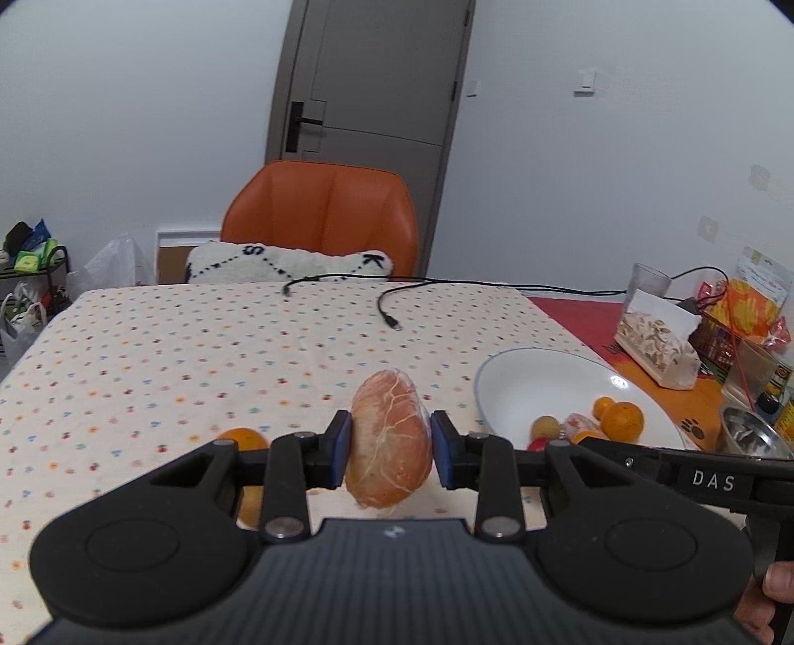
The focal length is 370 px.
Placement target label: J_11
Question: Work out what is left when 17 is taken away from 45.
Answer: 28

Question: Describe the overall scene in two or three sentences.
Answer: A black gripper holds a peeled citrus segment above a table with a pale, dotted cover. A white plate with several small round items sits to the right, near a tissue pack and some glasses. Behind the table are an orange-brown chair, a grey door and plain pale walls.

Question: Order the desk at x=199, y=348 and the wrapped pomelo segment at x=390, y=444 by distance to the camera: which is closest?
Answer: Closer: the wrapped pomelo segment

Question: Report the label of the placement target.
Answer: The placement target label is J_11.

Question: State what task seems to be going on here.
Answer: The gripper seems to be picking up food and moving it, possibly to or from the plate.

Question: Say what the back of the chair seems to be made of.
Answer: It seems to be made of leather or imitation leather.

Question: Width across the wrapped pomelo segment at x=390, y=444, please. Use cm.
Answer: 3 cm or so.

